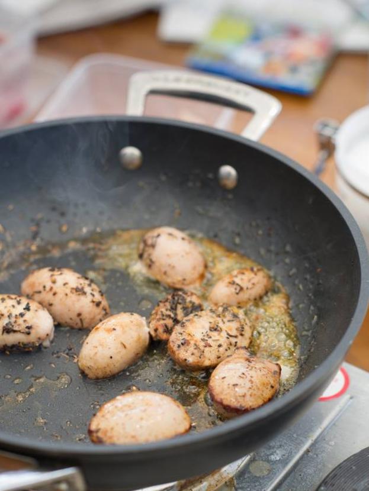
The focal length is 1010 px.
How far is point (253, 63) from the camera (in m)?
1.014
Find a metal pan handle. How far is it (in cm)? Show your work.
Location: (204, 93)
Endpoints: (130, 80), (280, 110)
Size in the image = √((280 − 130)² + (110 − 80)²) = 153 px
Physical size ≈ 11.6 cm
Depth = focal length × physical size ÷ size in the image = 1010 × 11.6 ÷ 153 = 76.6 cm
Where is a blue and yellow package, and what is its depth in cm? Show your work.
Location: (265, 52)
Endpoints: (197, 45), (330, 61)
Size in the image = √((330 − 197)² + (61 − 45)²) = 134 px
Physical size ≈ 13.5 cm
Depth = focal length × physical size ÷ size in the image = 1010 × 13.5 ÷ 134 = 101.8 cm
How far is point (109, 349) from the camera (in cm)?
64.5
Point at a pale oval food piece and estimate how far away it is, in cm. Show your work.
Location: (138, 419)
Endpoints: (89, 425), (186, 414)
Size in the image = √((186 − 89)² + (425 − 414)²) = 98 px
Physical size ≈ 5.6 cm
Depth = focal length × physical size ÷ size in the image = 1010 × 5.6 ÷ 98 = 57.7 cm
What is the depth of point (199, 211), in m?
0.785
